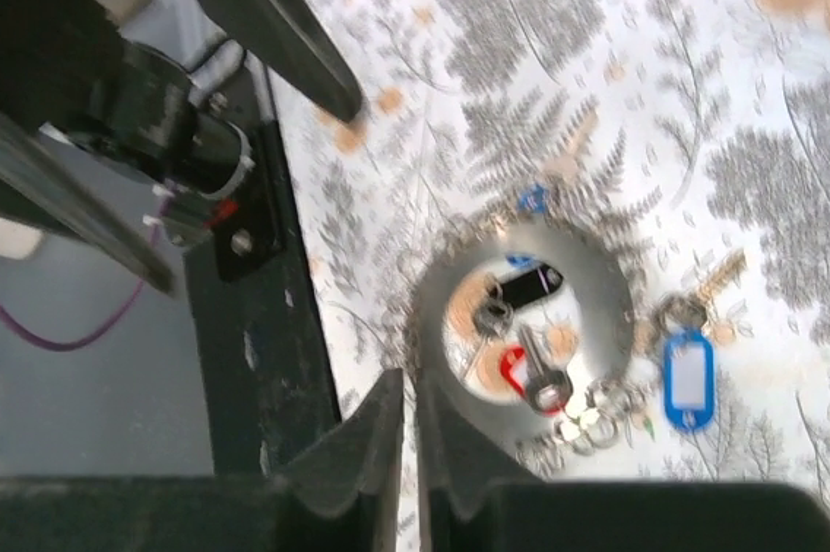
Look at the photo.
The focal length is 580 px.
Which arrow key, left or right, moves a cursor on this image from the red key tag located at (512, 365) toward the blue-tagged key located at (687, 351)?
right

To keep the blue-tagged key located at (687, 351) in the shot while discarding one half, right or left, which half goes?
left

